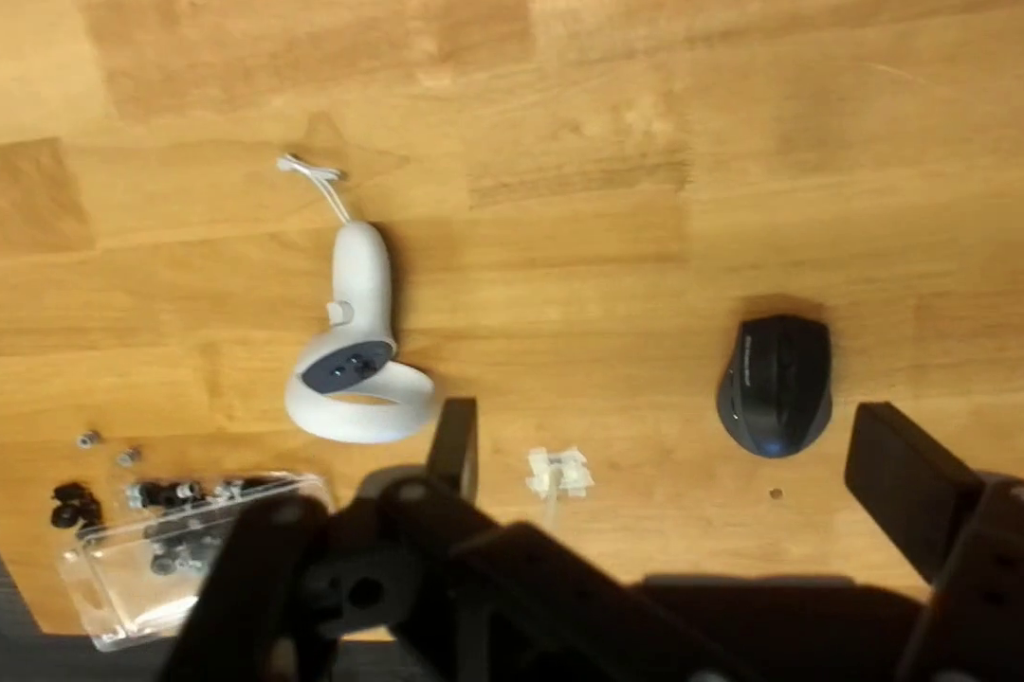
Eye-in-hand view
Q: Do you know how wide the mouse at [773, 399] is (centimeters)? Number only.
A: 6.6
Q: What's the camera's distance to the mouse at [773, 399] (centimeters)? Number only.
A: 43.2
